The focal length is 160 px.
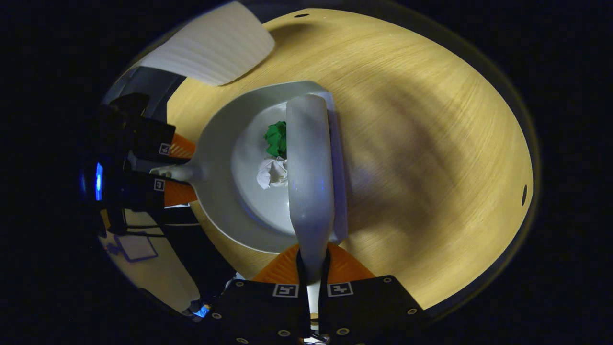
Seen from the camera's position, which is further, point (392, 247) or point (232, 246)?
point (232, 246)

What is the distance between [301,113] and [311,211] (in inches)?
3.23

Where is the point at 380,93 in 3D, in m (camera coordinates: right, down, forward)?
(0.085, -0.109, 0.137)

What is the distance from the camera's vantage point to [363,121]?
0.480ft

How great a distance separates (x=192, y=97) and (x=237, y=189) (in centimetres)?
30.0

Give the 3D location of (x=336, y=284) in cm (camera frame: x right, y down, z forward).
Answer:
(1.8, 7.6, 7.1)

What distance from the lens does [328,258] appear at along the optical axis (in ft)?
0.351

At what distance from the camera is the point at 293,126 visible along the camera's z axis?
10.9 cm

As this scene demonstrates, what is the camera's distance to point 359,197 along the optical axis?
0.498ft

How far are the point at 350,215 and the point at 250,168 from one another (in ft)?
0.437

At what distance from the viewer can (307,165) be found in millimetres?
105

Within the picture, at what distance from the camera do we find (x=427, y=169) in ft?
0.419

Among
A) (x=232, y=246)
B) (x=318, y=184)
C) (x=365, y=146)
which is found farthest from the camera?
(x=232, y=246)

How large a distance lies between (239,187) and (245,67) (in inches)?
8.34

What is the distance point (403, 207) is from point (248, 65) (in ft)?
1.008

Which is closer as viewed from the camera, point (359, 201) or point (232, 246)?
point (359, 201)

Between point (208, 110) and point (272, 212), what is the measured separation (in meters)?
0.238

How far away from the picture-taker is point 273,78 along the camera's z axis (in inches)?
6.90

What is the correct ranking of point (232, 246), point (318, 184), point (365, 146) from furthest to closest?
1. point (232, 246)
2. point (365, 146)
3. point (318, 184)

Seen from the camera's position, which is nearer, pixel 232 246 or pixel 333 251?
pixel 333 251

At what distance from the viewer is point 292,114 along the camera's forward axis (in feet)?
0.360

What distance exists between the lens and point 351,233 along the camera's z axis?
155mm

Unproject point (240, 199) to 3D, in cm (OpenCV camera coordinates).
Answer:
(-8.8, 3.4, 18.6)
